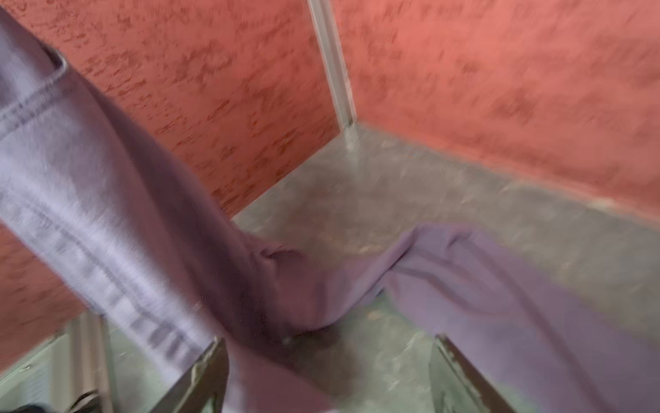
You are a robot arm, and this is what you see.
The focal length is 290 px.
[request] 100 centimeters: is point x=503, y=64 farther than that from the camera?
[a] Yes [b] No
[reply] b
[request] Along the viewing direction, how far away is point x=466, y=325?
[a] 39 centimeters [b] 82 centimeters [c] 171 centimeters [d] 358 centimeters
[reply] a
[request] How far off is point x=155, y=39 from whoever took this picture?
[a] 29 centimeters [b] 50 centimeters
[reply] b
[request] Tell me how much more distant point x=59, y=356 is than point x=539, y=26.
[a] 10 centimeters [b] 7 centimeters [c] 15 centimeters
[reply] c
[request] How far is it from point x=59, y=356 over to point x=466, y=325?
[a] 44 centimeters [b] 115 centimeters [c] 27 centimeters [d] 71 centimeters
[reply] d
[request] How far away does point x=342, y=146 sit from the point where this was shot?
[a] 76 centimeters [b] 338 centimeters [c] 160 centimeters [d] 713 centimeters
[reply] a
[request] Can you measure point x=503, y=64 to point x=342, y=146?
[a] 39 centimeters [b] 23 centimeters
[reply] a
